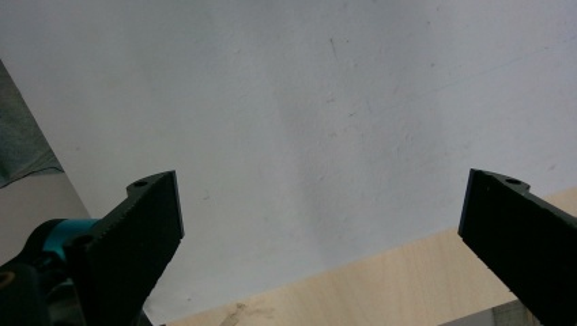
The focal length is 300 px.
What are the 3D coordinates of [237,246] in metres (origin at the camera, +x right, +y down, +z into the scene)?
(-0.044, 0.074, 0.258)

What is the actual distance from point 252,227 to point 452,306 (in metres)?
0.22

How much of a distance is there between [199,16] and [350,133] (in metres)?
0.14

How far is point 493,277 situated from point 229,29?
336mm

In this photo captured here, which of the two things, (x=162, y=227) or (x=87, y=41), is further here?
(x=87, y=41)

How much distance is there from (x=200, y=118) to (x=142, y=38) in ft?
0.24

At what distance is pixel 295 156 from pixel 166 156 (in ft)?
0.34

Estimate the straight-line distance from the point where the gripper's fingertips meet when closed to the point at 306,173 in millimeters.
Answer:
134

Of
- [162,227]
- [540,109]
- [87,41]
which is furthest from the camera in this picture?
[540,109]

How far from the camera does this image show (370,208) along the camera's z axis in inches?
10.01

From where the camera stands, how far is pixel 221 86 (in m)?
0.23

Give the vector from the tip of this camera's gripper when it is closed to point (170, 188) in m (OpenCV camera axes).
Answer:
(-0.046, 0.002, -0.018)

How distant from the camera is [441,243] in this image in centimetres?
27.9

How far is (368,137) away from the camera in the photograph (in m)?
0.24

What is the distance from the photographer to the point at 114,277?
6.5 centimetres

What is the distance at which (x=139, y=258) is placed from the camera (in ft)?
0.25

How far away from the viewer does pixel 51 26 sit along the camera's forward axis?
21.6 cm

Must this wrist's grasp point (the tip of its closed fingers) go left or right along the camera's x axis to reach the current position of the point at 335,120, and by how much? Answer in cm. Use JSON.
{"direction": "right", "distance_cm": 2.9}

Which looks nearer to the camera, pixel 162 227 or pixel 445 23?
pixel 162 227

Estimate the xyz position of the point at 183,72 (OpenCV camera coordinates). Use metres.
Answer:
(-0.080, -0.069, 0.226)

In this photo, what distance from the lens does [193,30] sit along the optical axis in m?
0.22

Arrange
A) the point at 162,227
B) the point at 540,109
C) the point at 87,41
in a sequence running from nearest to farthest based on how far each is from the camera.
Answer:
the point at 162,227, the point at 87,41, the point at 540,109

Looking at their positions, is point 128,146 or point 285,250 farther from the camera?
point 285,250

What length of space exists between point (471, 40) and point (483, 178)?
19.0 centimetres

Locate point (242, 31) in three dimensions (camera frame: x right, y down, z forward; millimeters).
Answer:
(-34, -98, 221)

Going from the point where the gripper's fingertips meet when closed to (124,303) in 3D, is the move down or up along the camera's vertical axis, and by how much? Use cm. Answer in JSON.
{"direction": "down", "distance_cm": 2.6}

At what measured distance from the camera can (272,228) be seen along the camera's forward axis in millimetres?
256
